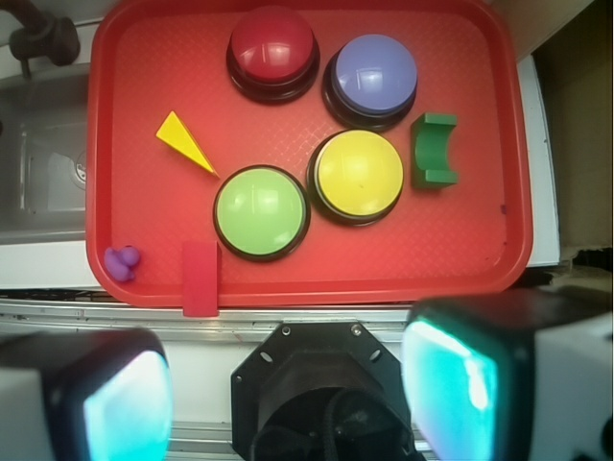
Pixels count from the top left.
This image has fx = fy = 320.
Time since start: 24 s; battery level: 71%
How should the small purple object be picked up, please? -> Please grasp it gently around its sides, taking care not to bump the edge of the tray.
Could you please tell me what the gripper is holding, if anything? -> Nothing
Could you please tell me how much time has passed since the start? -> 24 seconds have passed since the start.
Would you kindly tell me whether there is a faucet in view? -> Yes, part of a dark faucet can be seen in the top left corner.
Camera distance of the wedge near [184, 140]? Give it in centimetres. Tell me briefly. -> The wedge near [184, 140] sits 26 cm from the camera.
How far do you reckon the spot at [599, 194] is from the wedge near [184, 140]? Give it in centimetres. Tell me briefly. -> The Euclidean distance from the spot at [599, 194] to the wedge near [184, 140] measures 38 cm.
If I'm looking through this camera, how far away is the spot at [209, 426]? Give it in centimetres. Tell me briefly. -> The spot at [209, 426] is at a depth of 28 cm.
